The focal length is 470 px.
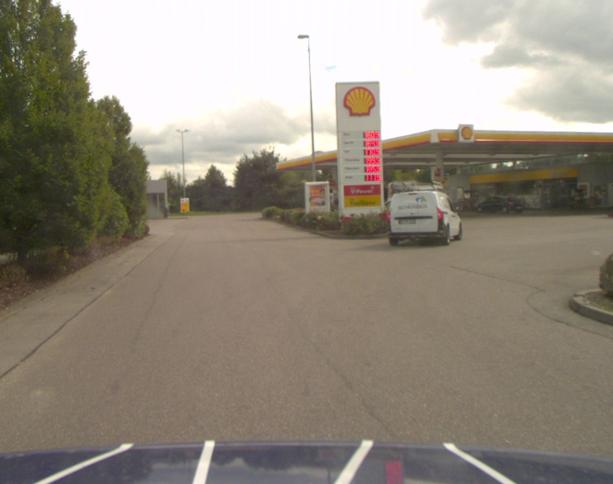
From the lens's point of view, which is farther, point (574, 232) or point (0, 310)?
point (574, 232)

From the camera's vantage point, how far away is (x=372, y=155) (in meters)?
22.8

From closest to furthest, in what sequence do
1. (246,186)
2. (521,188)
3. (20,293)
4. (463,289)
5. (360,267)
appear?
(20,293) → (463,289) → (360,267) → (521,188) → (246,186)

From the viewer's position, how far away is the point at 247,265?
12413 mm

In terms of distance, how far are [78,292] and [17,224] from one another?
183 centimetres

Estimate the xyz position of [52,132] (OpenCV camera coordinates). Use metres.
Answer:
(-4.44, -1.90, 7.35)

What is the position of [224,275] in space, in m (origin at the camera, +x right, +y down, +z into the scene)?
(-1.95, 0.77, 10.63)

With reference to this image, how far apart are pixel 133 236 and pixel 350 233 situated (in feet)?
30.1

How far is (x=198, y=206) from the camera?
69376 mm

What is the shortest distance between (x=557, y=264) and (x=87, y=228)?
1078 cm

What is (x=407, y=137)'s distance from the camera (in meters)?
33.2

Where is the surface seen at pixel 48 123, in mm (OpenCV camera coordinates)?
(-5147, -2343, 8351)

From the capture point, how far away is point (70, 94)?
829 cm

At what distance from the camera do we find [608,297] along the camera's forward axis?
7.66 meters

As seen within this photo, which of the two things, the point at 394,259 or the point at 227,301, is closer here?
the point at 227,301

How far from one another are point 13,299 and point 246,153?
2713 inches

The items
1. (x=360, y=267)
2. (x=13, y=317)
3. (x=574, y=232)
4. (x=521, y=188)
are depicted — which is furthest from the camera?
(x=521, y=188)

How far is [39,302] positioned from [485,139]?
31.1 meters

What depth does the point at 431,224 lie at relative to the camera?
15711mm

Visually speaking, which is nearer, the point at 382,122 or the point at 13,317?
the point at 13,317

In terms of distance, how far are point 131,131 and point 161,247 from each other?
16.6 feet

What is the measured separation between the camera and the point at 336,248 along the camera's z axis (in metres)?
17.2

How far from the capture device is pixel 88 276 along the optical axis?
10.1 meters
